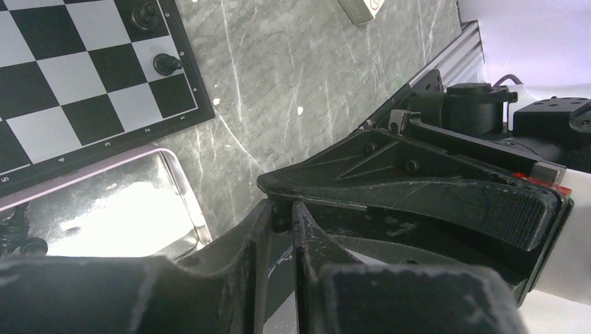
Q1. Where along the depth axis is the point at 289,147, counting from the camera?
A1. 14 inches.

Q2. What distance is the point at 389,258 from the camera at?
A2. 6 inches.

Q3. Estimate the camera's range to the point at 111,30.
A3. 9 inches.

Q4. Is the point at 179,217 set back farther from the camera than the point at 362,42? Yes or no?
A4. No.

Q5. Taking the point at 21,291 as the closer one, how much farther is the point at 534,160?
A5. 4 inches.

